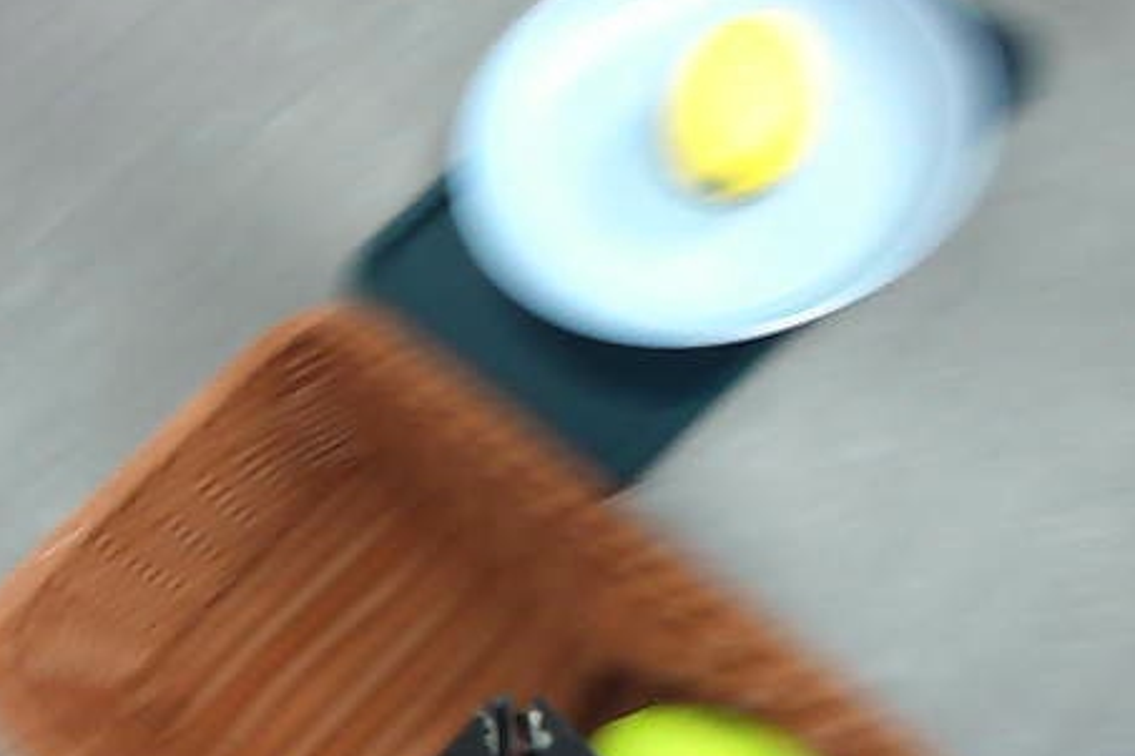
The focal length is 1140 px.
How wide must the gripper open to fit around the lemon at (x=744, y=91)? about 5.7 centimeters
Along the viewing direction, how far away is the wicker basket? about 44.0 centimeters
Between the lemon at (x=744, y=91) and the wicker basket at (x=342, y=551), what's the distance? about 22.9 centimeters
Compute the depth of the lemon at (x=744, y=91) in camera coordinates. about 42.2 centimeters
